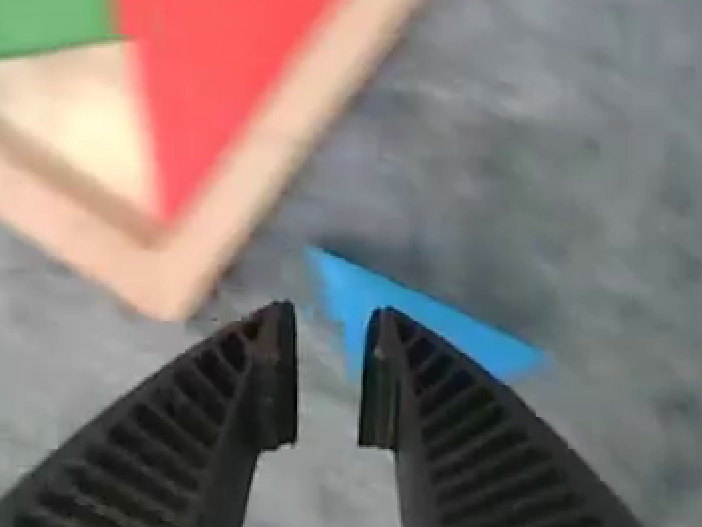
I want to know how far the spot at (130, 364) is from the camera.
=> approx. 169 millimeters
What's the range from the camera to the spot at (64, 26)?
=> approx. 152 millimeters
Give me the depth of the spot at (395, 212).
=> approx. 167 millimeters
